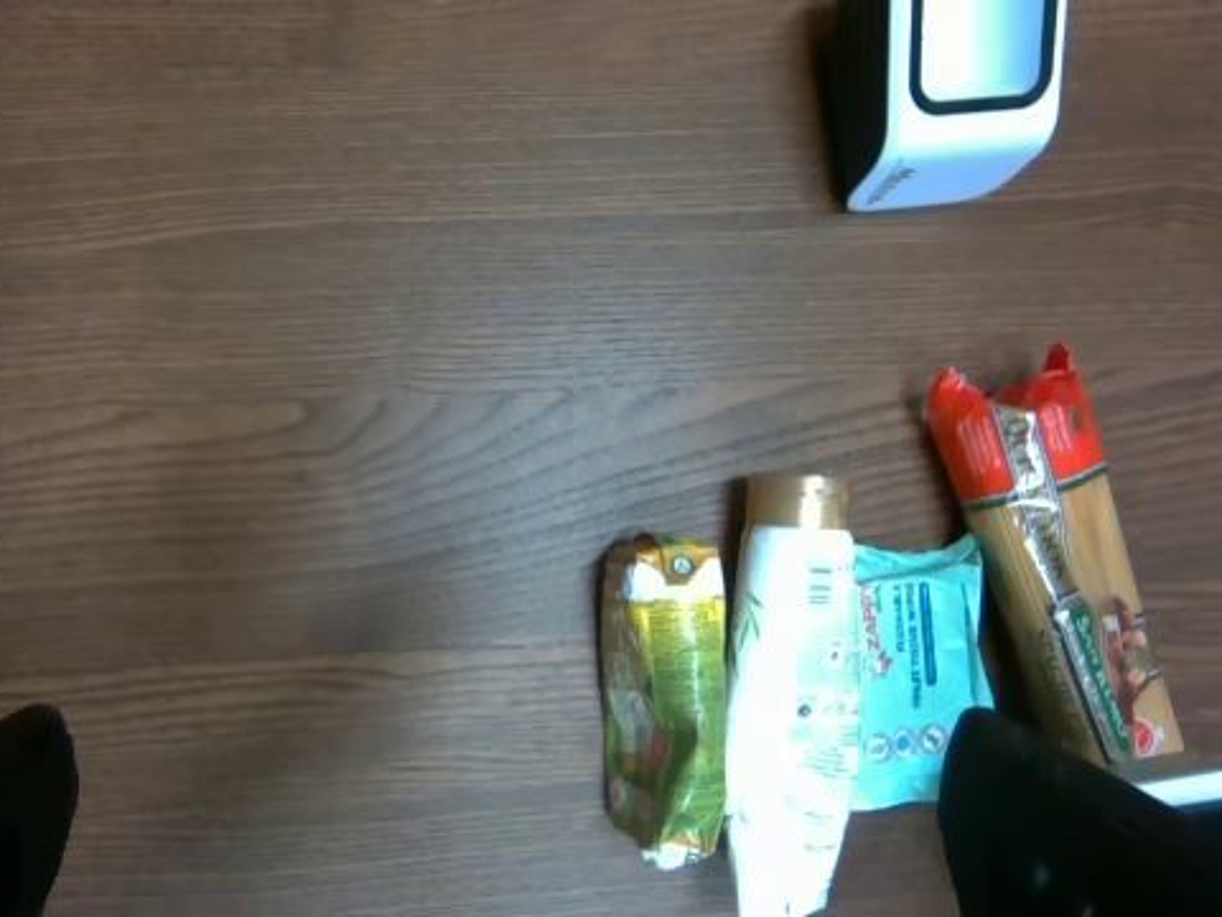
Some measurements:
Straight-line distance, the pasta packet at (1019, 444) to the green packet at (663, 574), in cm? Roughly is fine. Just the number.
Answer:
20
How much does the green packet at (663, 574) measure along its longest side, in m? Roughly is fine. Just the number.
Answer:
0.14
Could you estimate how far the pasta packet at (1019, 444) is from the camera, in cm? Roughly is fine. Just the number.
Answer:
40
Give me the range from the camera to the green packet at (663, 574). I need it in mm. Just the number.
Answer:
361
